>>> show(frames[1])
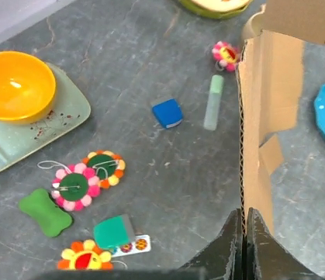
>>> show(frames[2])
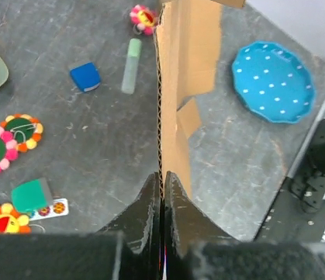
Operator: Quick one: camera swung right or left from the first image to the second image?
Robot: right
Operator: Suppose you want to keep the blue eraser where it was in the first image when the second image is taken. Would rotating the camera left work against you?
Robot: no
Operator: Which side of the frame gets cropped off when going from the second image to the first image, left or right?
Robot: right
